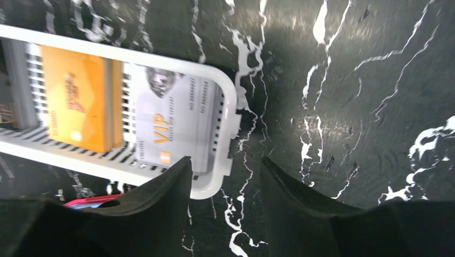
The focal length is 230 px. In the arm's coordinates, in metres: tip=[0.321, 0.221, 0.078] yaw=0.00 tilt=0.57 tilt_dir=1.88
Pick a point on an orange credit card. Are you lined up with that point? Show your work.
Orange credit card: pixel (74, 69)
Where the gripper would land: (238, 129)
Gap right in the picture ≈ -0.129 m
Gap up in the picture ≈ 0.053 m
Picture right, in the arm's axes = (cos(yaw), sin(yaw)) = (cos(0.00), sin(0.00)) = (1.000, 0.000)
Picture up, in the arm's axes = (-sin(yaw), cos(yaw)) = (0.000, 1.000)
Move = gap right × picture right + gap up × picture up = -0.129 × (1.000, 0.000) + 0.053 × (0.000, 1.000) = (-0.129, 0.053) m
Goal = tip + move = (0.321, 0.221) + (-0.129, 0.053) = (0.192, 0.274) m
Distance to move = √((-0.129)² + 0.053²) = 0.139 m
Lined up (within 0.02 m)? 0.139 ≥ 0.02, so no
